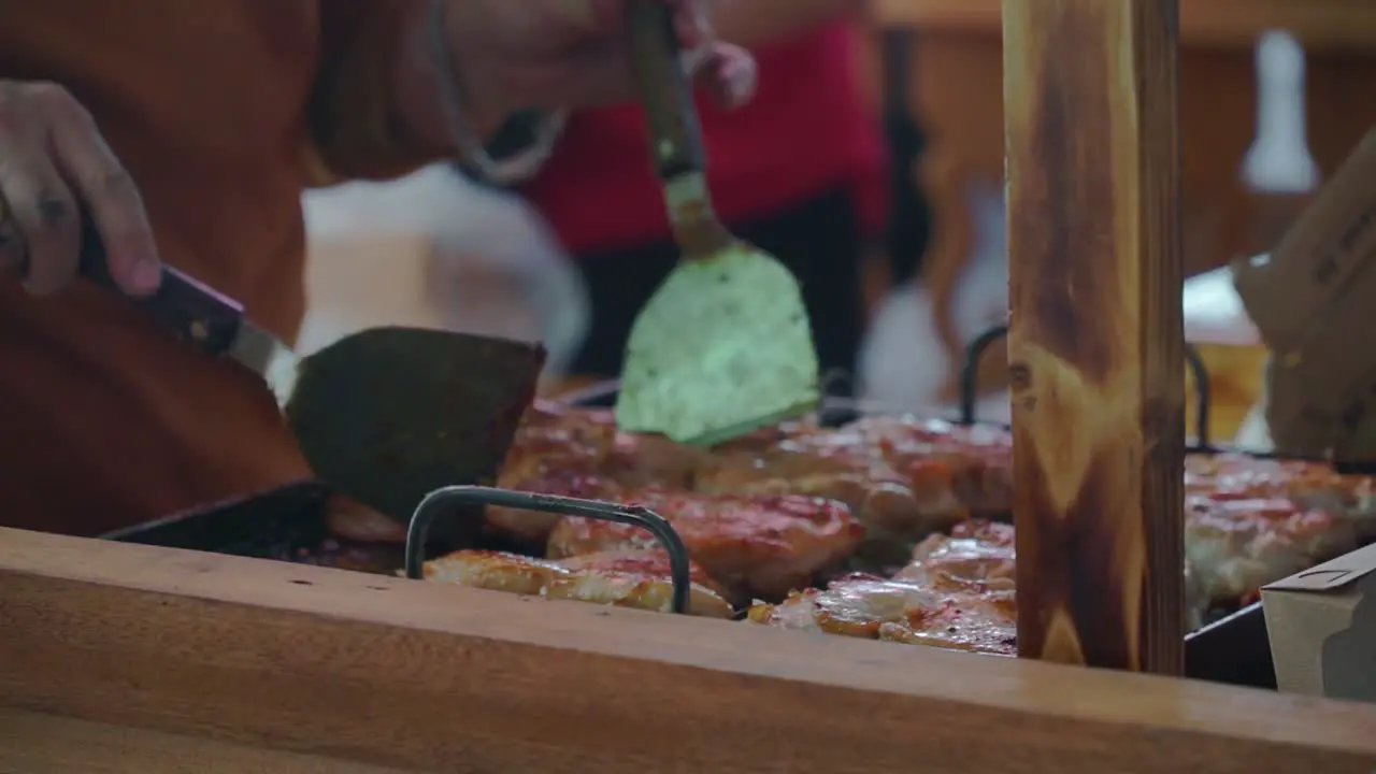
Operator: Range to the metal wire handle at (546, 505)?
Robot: About 103.6 cm
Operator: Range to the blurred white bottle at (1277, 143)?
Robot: About 282.6 cm
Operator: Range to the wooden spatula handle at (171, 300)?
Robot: About 118.6 cm
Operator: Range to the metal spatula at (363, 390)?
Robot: About 118.8 cm
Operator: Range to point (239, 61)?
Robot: About 139.0 cm
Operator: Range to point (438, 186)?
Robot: About 214.0 cm
